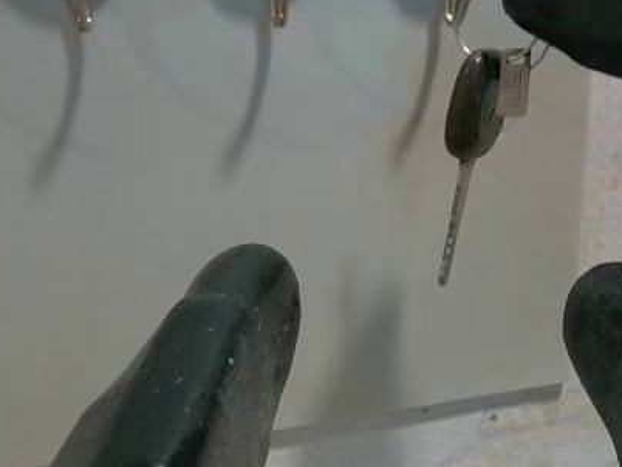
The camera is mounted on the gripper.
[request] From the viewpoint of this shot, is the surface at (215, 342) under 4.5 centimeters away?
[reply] no
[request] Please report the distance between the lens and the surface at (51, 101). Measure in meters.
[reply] about 0.225 meters
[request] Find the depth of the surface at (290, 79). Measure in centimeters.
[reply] about 23.3 centimeters
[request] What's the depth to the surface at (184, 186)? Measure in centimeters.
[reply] about 23.9 centimeters
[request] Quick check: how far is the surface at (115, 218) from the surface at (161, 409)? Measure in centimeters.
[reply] about 18.7 centimeters
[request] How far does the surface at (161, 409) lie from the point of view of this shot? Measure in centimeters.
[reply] about 6.3 centimeters
